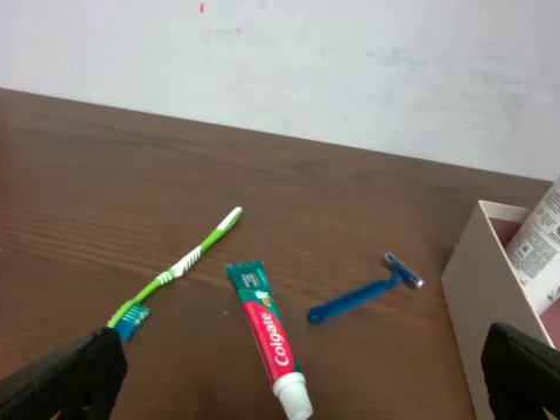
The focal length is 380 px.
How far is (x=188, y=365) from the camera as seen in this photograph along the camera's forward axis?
261 millimetres

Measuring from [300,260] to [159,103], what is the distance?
0.392 m

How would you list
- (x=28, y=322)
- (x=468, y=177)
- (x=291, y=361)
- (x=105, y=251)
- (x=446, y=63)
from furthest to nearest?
(x=468, y=177) > (x=446, y=63) > (x=105, y=251) > (x=28, y=322) > (x=291, y=361)

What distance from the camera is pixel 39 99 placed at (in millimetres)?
617

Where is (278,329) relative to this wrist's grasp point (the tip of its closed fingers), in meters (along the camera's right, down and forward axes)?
(-0.004, 0.051, 0.175)

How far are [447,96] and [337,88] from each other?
16.0 cm

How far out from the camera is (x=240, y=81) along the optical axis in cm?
57.2

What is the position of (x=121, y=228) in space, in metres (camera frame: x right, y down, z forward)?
(-0.154, 0.018, 0.376)

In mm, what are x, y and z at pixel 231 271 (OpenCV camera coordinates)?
(-42, 53, 329)

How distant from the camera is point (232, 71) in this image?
56.6 centimetres

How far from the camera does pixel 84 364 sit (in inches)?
3.16

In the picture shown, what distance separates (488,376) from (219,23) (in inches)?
21.69

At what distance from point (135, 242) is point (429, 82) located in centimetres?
44.5

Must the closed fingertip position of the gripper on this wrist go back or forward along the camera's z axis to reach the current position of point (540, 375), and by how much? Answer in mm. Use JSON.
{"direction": "back", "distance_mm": 24}

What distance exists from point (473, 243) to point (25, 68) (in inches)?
27.19

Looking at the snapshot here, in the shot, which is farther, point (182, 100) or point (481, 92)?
point (182, 100)

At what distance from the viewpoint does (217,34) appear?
0.540 m

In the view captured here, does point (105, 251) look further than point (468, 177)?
No

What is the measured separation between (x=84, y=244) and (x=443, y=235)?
37.6cm

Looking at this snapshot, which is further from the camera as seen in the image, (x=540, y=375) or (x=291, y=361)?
(x=291, y=361)

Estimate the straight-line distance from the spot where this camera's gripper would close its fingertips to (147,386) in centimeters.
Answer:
19.2

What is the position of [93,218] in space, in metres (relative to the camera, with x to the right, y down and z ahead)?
(-0.185, 0.009, 0.383)

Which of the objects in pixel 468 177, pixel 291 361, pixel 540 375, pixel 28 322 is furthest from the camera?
pixel 468 177

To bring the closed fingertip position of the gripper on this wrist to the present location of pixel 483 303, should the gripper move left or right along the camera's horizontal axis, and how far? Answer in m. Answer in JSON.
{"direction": "right", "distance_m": 0.145}

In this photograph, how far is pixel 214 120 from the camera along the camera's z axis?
2.019 feet

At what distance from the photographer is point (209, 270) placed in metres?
0.341

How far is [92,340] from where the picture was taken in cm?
8.5
